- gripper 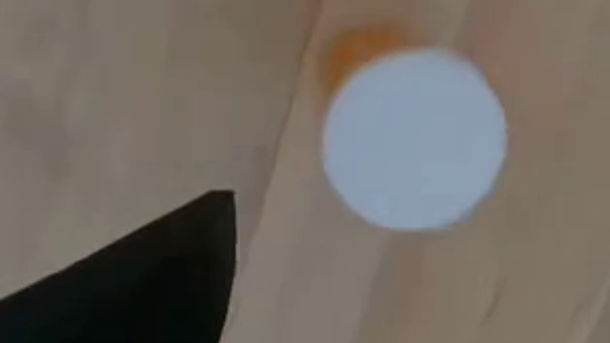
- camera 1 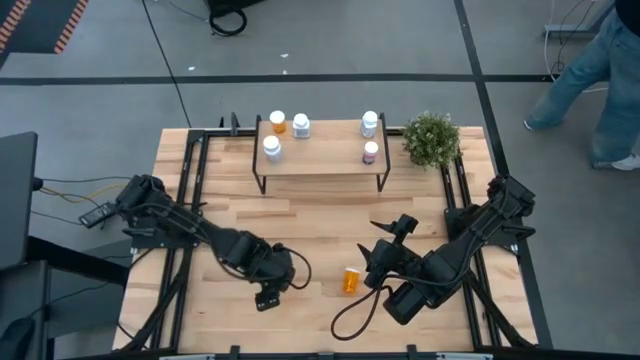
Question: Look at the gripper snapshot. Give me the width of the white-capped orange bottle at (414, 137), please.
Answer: around 45 millimeters

